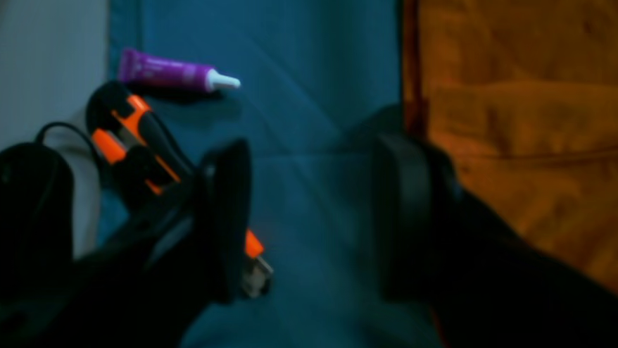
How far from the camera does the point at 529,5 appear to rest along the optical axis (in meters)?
0.199

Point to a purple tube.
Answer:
[168, 72]

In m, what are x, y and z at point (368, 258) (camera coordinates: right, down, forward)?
(0.033, 0.046, 0.207)

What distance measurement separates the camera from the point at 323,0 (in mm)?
232

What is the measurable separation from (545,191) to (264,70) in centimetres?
16.7

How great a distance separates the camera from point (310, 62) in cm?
22.9

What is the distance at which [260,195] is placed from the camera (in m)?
0.227

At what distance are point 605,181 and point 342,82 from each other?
0.465 ft

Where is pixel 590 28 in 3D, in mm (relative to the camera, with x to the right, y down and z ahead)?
(141, -73, 190)

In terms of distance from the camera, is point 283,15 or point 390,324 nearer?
point 390,324

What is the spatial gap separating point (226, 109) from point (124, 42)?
89mm

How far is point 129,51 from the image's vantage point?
24.9cm

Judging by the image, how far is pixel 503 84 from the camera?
0.194 metres

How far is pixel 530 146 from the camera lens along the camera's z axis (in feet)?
0.604

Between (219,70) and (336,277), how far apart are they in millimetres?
144

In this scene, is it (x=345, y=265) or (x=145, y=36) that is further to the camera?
(x=145, y=36)

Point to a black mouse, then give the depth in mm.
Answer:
(14, 218), 243 mm

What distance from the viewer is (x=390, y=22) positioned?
21.9cm
